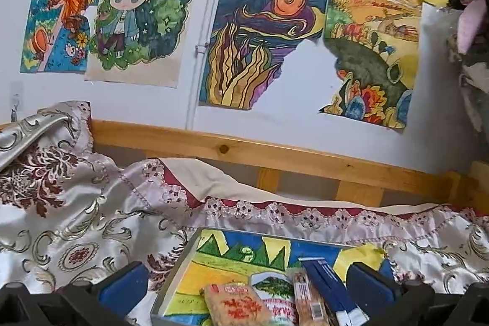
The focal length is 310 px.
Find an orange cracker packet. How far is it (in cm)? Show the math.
Pixel: (236, 307)
Edges: (208, 310), (267, 306)
Apparent span = √((267 - 208)² + (310 - 306)²) = 59 px
True span ≈ 7.8 cm
Distance from the camera = focal length · true span / apparent span = 310 · 7.8 / 59 = 41.0 cm
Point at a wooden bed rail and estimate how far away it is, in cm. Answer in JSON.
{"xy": [287, 159], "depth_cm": 68.8}
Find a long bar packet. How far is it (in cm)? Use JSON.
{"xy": [310, 307], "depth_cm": 39.5}
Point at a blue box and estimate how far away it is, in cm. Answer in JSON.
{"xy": [333, 291], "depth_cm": 40.7}
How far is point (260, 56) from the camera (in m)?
0.684
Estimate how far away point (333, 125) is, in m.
0.729
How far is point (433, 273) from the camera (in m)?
0.490
